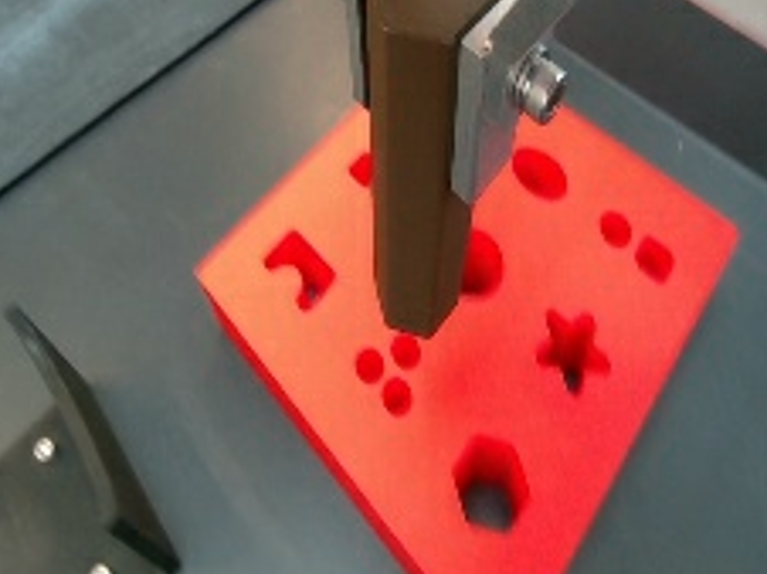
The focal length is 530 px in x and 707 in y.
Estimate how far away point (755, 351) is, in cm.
32.4
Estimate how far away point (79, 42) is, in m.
0.442
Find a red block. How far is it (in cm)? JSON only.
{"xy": [588, 273], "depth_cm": 29.8}
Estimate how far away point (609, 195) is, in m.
0.322
